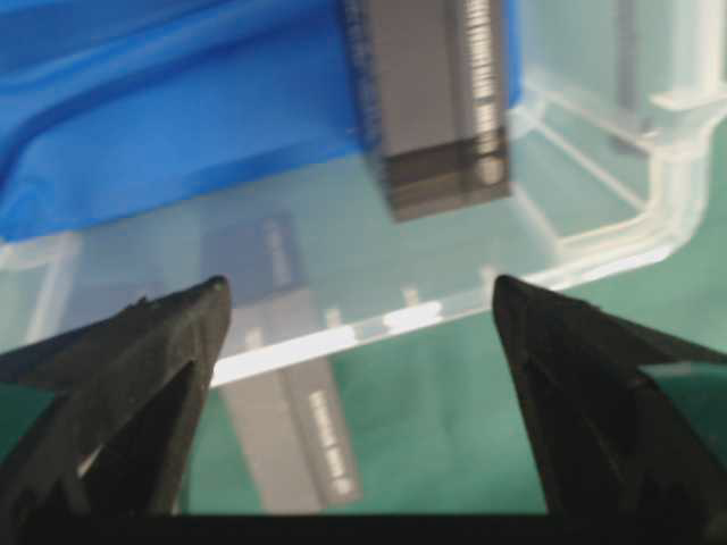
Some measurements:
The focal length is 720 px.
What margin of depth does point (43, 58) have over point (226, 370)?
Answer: approximately 0.067m
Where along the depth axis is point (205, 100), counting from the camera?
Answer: approximately 0.346m
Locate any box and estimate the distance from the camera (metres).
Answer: (437, 102), 0.278m
